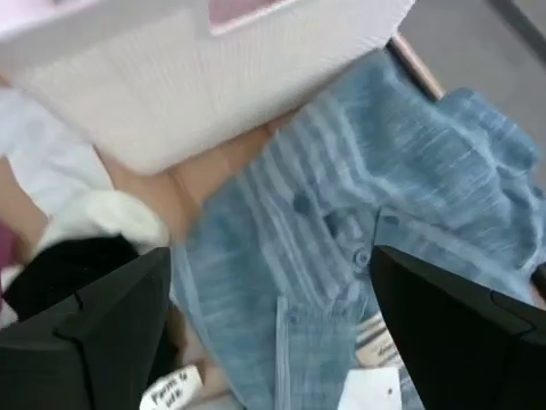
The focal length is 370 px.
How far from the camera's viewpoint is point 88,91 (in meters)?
0.188

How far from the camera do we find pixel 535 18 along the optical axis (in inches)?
62.91

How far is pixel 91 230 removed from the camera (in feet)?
1.066

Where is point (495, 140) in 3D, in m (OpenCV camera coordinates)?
(0.175, -0.051, 0.305)

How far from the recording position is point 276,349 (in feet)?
0.937

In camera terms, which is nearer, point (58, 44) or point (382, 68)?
point (58, 44)

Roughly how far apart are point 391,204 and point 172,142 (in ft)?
0.587

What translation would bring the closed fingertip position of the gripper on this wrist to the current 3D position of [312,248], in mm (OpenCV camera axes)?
(26, 14, 171)

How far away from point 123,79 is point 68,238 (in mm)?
186

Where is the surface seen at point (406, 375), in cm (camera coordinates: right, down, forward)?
(10.1, 13.0, 28.9)

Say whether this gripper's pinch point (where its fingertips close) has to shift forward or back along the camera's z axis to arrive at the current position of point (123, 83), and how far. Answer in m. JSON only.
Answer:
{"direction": "forward", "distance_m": 0.087}

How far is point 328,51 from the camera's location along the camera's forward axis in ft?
0.930

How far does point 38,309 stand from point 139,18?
242 millimetres

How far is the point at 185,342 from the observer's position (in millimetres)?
306

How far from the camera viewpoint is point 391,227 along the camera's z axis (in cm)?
29.5

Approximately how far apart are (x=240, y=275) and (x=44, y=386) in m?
0.247

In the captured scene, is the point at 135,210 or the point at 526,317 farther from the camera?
the point at 135,210

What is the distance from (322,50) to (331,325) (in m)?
0.203

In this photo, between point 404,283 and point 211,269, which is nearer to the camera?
point 404,283

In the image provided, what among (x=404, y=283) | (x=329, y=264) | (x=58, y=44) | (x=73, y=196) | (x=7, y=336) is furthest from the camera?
(x=73, y=196)

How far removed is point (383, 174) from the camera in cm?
29.2

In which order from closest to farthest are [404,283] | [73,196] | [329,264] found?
[404,283] → [329,264] → [73,196]

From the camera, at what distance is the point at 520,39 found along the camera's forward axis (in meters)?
1.568

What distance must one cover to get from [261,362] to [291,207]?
0.122 meters

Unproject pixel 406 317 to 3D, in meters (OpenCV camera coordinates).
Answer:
(0.032, 0.027, 0.092)

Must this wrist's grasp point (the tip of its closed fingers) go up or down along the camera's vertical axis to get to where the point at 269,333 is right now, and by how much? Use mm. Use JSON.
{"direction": "down", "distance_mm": 80}

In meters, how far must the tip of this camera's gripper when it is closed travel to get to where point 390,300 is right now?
0.030
